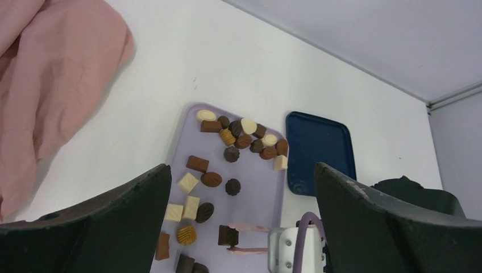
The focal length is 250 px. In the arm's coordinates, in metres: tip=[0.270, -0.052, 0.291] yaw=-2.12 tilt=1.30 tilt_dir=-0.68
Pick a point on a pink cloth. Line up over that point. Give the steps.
Pink cloth: pixel (67, 42)
Spot straight below the gripper: (169, 211)
Offset right in the image ~ -0.176 m
Offset up in the image ~ 0.222 m
Image right, in the arm's axes = (cos(yaw), sin(yaw)) = (cos(-2.12), sin(-2.12)) = (-0.522, -0.853)
Image up, in the arm's axes = (-sin(yaw), cos(yaw)) = (0.853, -0.522)
Move = offset right * image right + offset up * image up = -0.176 * (-0.522, -0.853) + 0.222 * (0.853, -0.522) = (0.281, 0.034) m
New position = tip + move = (0.270, -0.052) + (0.281, 0.034) = (0.551, -0.018) m
Length of the move = sqrt(0.281**2 + 0.034**2) = 0.283 m
Lined up before the move (within 0.02 m)? 0.283 >= 0.02, so no
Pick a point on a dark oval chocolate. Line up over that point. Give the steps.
Dark oval chocolate: pixel (206, 207)
Spot straight below the gripper: (169, 211)
Offset right in the image ~ 0.056 m
Offset up in the image ~ 0.006 m
Image right, in the arm's axes = (cos(yaw), sin(yaw)) = (cos(-2.12), sin(-2.12)) = (-0.522, -0.853)
Image up, in the arm's axes = (-sin(yaw), cos(yaw)) = (0.853, -0.522)
Move = offset right * image right + offset up * image up = 0.056 * (-0.522, -0.853) + 0.006 * (0.853, -0.522) = (-0.024, -0.051) m
New position = tip + move = (0.270, -0.052) + (-0.024, -0.051) = (0.246, -0.103) m
Length of the move = sqrt((-0.024)**2 + (-0.051)**2) = 0.056 m
Lined up before the move (within 0.02 m)? 0.056 >= 0.02, so no
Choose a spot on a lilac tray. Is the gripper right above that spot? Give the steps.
Lilac tray: pixel (253, 207)
Spot straight below the gripper: (169, 211)
Offset right in the image ~ 0.148 m
Offset up in the image ~ 0.012 m
Image right, in the arm's axes = (cos(yaw), sin(yaw)) = (cos(-2.12), sin(-2.12)) = (-0.522, -0.853)
Image up, in the arm's axes = (-sin(yaw), cos(yaw)) = (0.853, -0.522)
Move = offset right * image right + offset up * image up = 0.148 * (-0.522, -0.853) + 0.012 * (0.853, -0.522) = (-0.067, -0.133) m
New position = tip + move = (0.270, -0.052) + (-0.067, -0.133) = (0.203, -0.185) m
Length of the move = sqrt((-0.067)**2 + (-0.133)**2) = 0.149 m
Lined up (within 0.02 m)? 0.149 >= 0.02, so no
